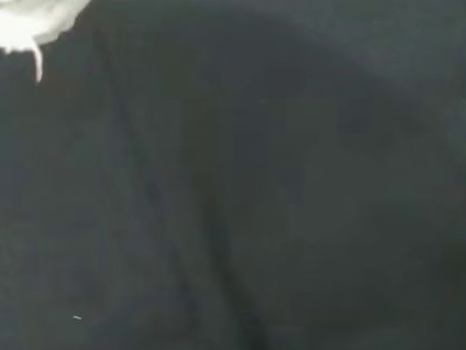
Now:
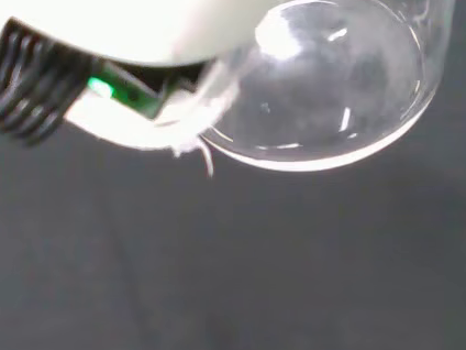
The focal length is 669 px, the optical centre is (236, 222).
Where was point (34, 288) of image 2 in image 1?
[69, 182]
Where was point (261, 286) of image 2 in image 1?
[231, 173]
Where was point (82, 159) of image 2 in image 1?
[96, 79]
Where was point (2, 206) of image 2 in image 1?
[39, 120]
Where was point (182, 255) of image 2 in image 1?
[175, 152]
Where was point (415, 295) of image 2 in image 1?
[341, 173]
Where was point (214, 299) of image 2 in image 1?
[198, 184]
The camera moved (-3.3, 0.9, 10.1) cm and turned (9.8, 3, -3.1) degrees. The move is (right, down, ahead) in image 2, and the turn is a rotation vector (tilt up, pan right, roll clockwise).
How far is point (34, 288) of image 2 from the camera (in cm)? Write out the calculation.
Match in image 1: (69, 182)
Lens distortion: small
With the camera's turn undone = (69, 182) rotated by (-9.8, -3, 3.1) degrees = (30, 287)
Disparity in x = 30 − 34 = -4 px, too small to triangulate
Depth by eye ≈ 29.7 cm
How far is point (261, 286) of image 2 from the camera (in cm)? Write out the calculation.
Match in image 1: (231, 173)
Lens distortion: small
With the camera's turn undone = (231, 173) rotated by (-9.8, -3, 3.1) degrees = (195, 287)
Disparity in x = 195 − 261 = -66 px
Pixels from centre = 195 − 236 = -41 px
Depth = (focal length × move right − pixels from centre × move ahead) / disparity = (669 × (-3.3) − (-41) × 10.1) / (-66) = (-2207.7 − (-414.1)) / (-66) = -1793.6 / (-66) = 27.2 cm
